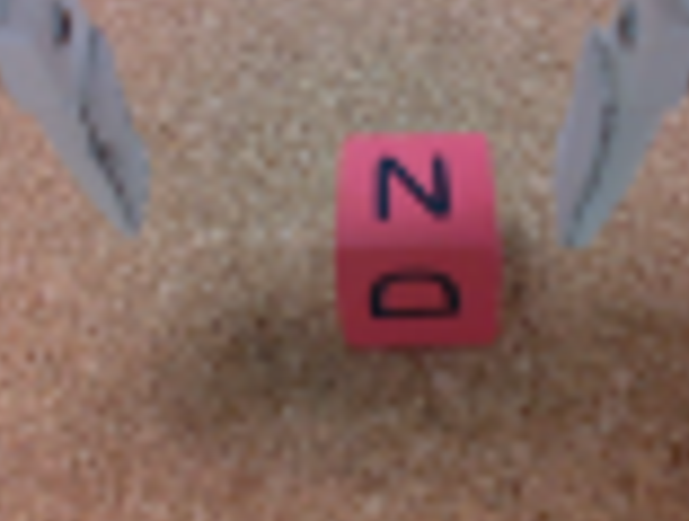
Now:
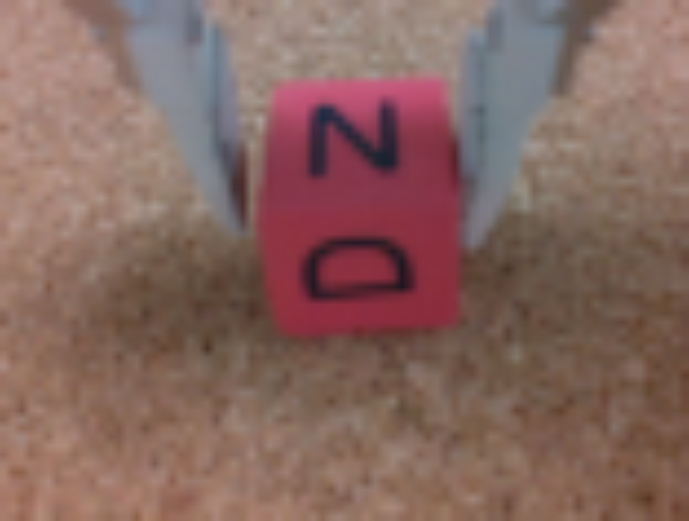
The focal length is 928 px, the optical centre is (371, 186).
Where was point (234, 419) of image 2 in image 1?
[290, 415]
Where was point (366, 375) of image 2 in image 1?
[398, 381]
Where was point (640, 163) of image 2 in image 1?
[633, 200]
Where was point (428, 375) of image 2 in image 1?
[451, 382]
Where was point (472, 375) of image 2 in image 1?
[487, 382]
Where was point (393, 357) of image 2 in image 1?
[421, 367]
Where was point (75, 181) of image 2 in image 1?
[149, 211]
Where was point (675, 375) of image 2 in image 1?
[655, 383]
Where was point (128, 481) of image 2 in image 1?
[205, 464]
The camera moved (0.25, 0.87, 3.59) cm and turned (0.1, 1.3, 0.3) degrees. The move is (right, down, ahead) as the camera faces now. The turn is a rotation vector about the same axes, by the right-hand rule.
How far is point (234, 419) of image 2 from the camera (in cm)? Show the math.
In image 1: (290, 415)
Lens distortion: small
Without the rotation = (290, 415) rotated by (-0.1, -1.3, -0.3) degrees = (270, 418)
Shift in x = 270 − 234 = 36 px
Pixels from centre = 270 − 371 = -101 px
Depth = (focal length × move right − pixels from centre × move ahead) ÷ shift = (928 × 0.25 − (-101) × 3.59) ÷ 36 = (232 − (-362.59)) ÷ 36 = 594.59 ÷ 36 = 16.5 cm
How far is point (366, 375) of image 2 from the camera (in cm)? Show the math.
In image 1: (398, 381)
Lens distortion: small
Without the rotation = (398, 381) rotated by (-0.1, -1.3, -0.3) degrees = (378, 383)
Shift in x = 378 − 366 = 12 px
Pixels from centre = 378 − 371 = 7 px
Depth = (focal length × move right − pixels from centre × move ahead) ÷ shift = (928 × 0.25 − 7 × 3.59) ÷ 12 = (232 − 25.13) ÷ 12 = 206.87 ÷ 12 = 17.2 cm
